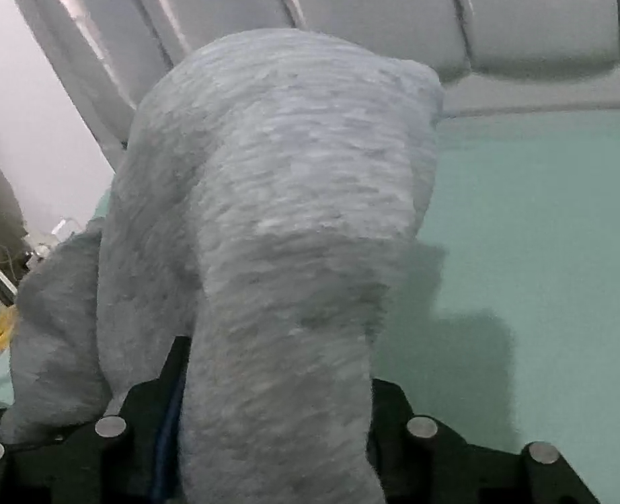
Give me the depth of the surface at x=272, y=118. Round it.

~9 cm

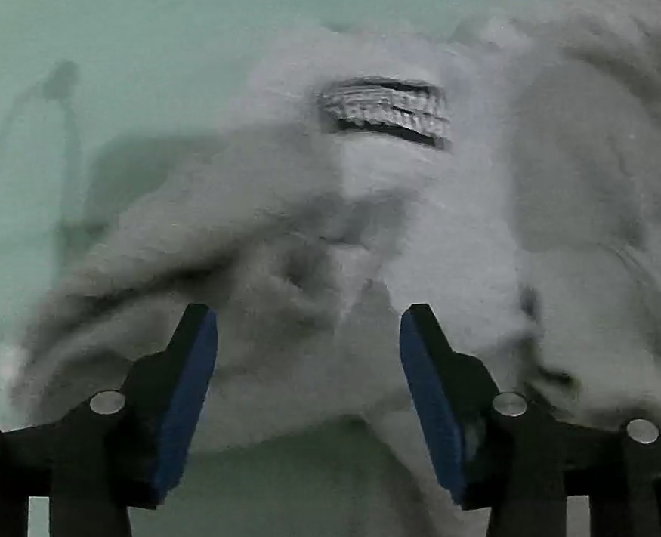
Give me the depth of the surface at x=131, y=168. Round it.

~17 cm

